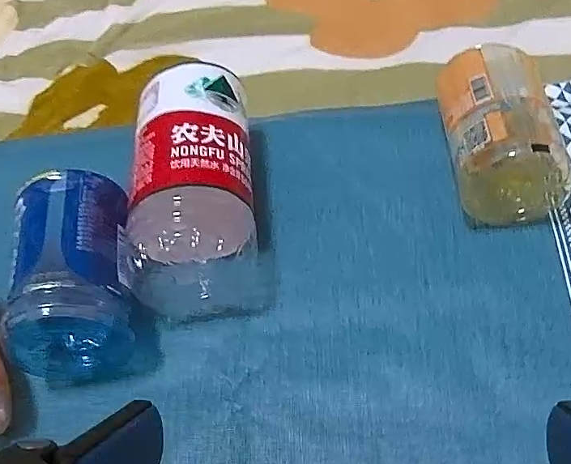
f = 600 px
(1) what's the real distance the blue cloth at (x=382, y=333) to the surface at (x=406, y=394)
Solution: 3.3 cm
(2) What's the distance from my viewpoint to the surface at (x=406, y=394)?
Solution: 26.0 cm
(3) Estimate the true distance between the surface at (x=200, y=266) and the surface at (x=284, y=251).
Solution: 5.5 cm
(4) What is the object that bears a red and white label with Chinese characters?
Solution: A plastic water bottle
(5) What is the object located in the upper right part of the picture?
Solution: It is a clear plastic bottle with an orange label and a yellowish lower part.
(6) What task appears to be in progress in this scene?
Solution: A gripper appears to be approaching plastic bottles on a blue cloth, possibly to pick one up.
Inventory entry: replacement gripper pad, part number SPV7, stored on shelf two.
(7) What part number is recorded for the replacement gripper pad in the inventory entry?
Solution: SPV7
